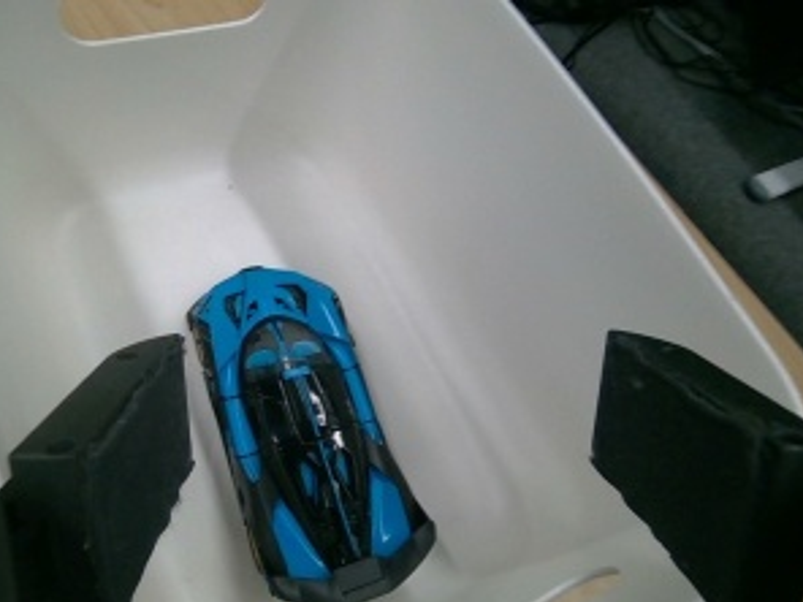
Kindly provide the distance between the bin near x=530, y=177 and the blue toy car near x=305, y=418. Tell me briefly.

Close to 124 millimeters.

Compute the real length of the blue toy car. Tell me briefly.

About 136 millimeters.

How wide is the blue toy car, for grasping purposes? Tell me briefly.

Around 58 millimeters, I'd say.

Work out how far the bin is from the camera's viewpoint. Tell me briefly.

223 millimeters, roughly.

